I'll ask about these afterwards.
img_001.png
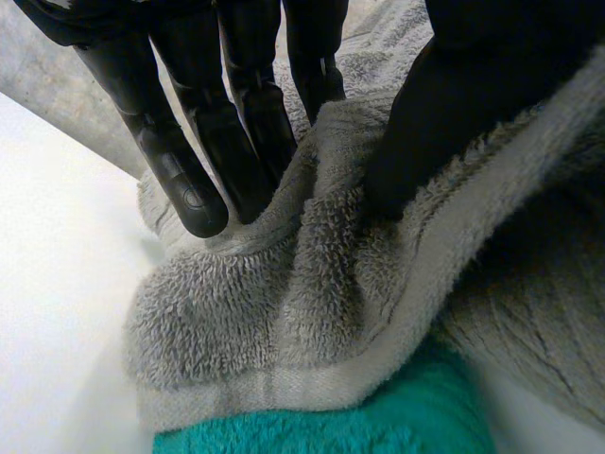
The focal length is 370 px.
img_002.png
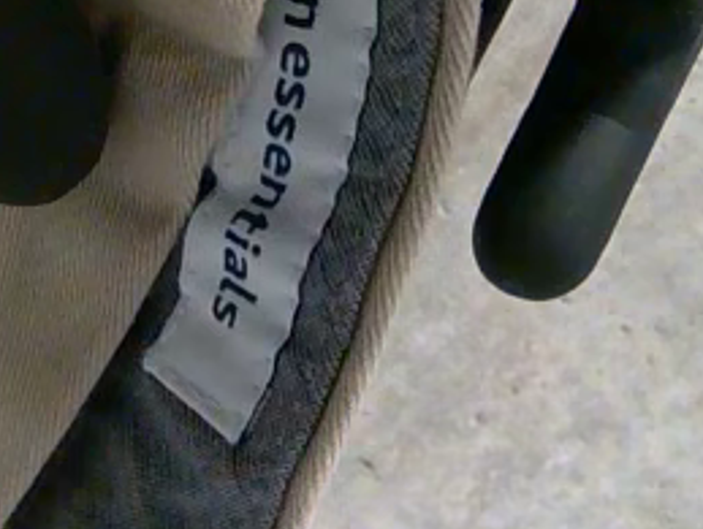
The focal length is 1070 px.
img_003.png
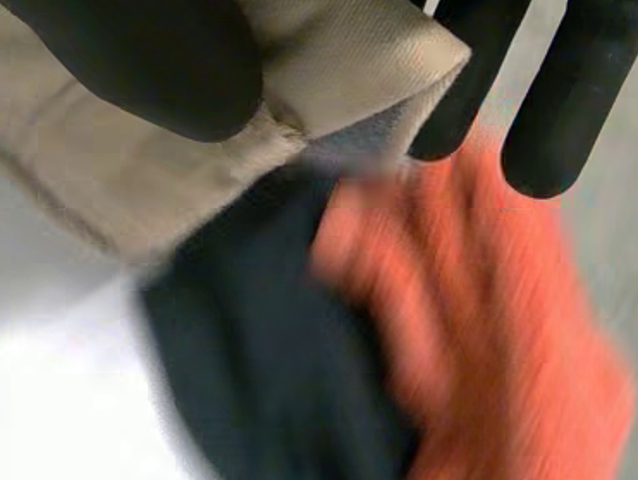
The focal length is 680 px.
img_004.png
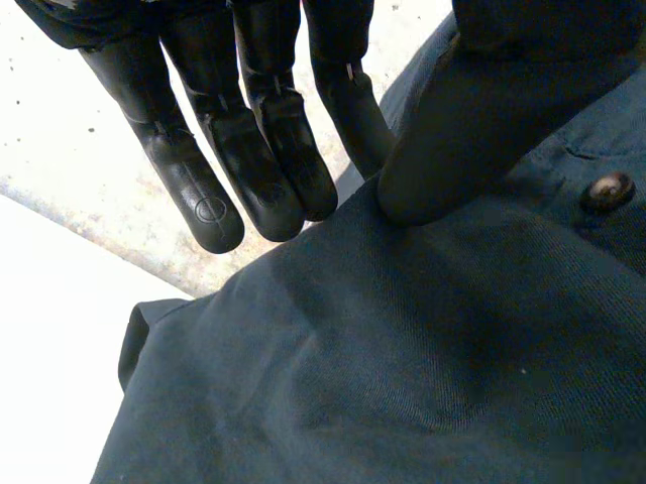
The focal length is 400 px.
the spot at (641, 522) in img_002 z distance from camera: 66.0 cm
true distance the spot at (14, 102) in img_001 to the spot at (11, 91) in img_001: 2.1 cm
